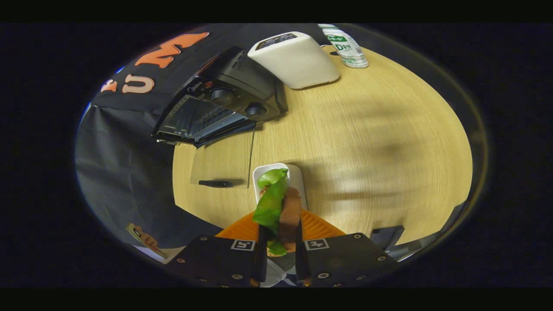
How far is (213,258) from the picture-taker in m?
0.052

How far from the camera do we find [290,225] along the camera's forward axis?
4.05 inches

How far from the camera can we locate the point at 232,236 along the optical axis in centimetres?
8.4

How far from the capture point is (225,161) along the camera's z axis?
14.08 inches

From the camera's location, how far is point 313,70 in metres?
0.205

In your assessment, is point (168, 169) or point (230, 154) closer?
point (230, 154)

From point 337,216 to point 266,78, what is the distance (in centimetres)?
32.7

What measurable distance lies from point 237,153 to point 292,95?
20.7 centimetres

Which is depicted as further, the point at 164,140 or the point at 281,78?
the point at 164,140

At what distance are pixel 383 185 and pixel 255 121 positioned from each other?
29.2 cm

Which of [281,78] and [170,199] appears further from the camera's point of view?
[170,199]

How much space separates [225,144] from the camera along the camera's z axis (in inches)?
14.62

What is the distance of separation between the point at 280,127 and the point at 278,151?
6.1 cm

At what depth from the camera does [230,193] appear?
329 millimetres

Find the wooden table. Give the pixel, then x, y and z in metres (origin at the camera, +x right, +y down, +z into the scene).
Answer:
(367, 142), at (0.148, -0.037, 0.207)

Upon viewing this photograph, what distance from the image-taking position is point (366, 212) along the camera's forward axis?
18.9 cm

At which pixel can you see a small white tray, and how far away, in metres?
[298, 176], 0.235 metres

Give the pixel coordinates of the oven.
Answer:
(225, 107)

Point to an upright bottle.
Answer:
(348, 45)

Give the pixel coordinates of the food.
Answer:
[281, 207]

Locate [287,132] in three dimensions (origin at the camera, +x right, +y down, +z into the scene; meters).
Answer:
(0.013, -0.067, 0.280)

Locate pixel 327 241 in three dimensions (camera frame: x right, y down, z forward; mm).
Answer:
(29, 57, 71)

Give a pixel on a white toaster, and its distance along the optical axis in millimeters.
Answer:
[296, 61], 181 millimeters
